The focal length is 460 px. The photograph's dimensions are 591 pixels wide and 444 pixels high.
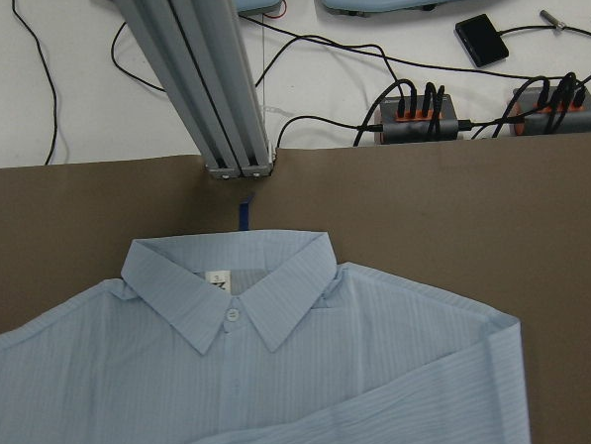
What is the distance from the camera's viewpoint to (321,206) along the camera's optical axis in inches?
18.79

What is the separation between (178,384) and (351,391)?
164mm

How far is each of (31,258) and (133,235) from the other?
0.363ft

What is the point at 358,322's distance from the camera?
0.438 meters

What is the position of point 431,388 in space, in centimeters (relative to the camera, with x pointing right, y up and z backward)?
(12.4, -15.1, -41.6)

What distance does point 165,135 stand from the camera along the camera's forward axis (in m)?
0.635

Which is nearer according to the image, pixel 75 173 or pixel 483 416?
pixel 483 416

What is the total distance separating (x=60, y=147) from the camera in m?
0.642

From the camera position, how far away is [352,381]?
1.389ft

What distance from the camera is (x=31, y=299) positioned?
469 mm

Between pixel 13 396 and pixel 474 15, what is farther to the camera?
pixel 474 15

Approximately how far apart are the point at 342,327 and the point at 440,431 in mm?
124

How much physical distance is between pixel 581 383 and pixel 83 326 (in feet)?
1.556

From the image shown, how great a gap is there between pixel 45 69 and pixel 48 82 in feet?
0.079

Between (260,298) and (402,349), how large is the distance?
0.471 feet

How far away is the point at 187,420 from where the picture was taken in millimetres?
424

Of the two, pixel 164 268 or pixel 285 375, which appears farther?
pixel 164 268

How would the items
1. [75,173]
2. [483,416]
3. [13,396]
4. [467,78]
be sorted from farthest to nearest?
1. [467,78]
2. [75,173]
3. [13,396]
4. [483,416]

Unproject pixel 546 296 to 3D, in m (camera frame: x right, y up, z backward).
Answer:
(0.240, -0.071, -0.435)

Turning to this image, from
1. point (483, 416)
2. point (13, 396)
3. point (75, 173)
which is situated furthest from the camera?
point (75, 173)

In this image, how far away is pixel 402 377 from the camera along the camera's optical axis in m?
0.422

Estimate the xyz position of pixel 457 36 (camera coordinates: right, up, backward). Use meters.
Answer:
(0.229, 0.262, -0.647)

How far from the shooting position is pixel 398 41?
0.652m
